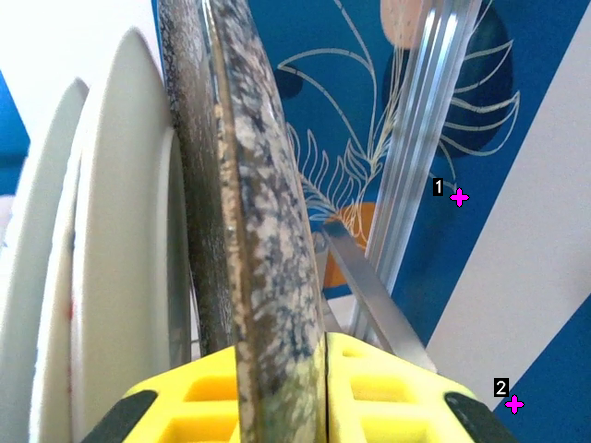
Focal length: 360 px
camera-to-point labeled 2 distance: 367 millimeters
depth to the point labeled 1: 400 millimeters
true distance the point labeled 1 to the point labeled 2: 221 millimeters
